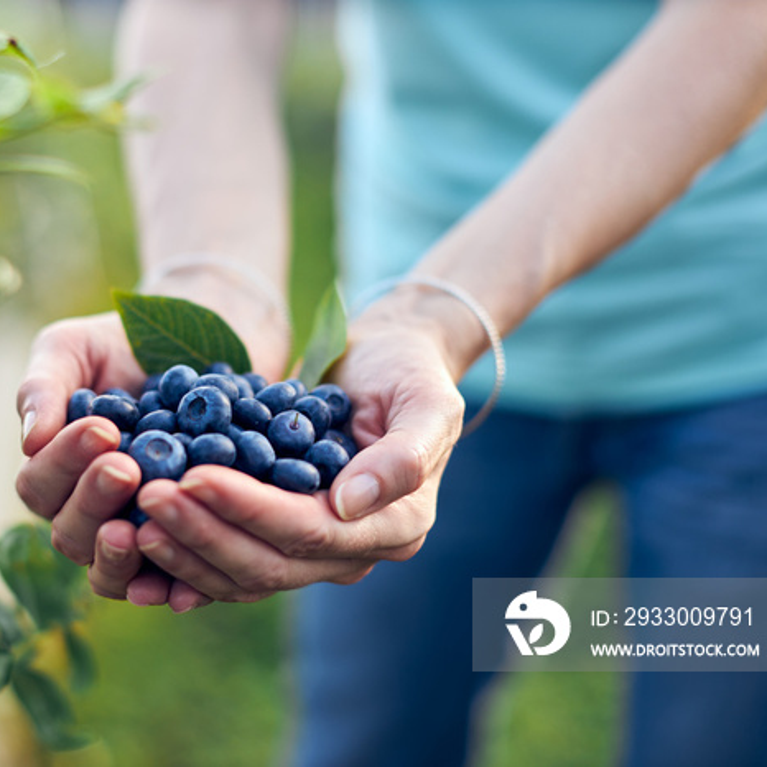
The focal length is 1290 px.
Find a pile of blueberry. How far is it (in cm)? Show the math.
Position in the image: (229, 425)
Edges: (68, 409), (351, 438)
Apparent size = √((351 − 68)² + (438 − 409)²) = 284 px
True size ≈ 9.1 cm
Depth = focal length × true size / apparent size = 1290 × 9.1 / 284 = 41.3 cm
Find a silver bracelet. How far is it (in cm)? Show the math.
Position in the image: (488, 331)
Edges: (443, 280), (496, 402)
Apparent size = √((496 − 443)² + (402 − 280)²) = 133 px
True size ≈ 5.1 cm
Depth = focal length × true size / apparent size = 1290 × 5.1 / 133 = 49.5 cm
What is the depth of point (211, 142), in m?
0.62
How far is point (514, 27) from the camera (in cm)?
64.2
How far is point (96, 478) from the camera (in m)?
0.38
